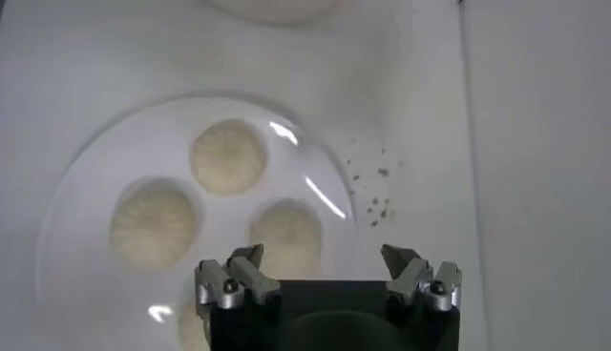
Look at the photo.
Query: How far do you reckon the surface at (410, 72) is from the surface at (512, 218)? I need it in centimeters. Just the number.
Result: 23.6
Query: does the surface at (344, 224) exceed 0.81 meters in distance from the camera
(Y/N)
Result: N
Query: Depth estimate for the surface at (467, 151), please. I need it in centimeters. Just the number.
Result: 42.4
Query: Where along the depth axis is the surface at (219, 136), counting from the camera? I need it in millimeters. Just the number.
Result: 351
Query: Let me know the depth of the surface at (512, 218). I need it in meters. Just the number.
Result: 0.406
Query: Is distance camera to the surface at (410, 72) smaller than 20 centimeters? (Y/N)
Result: N
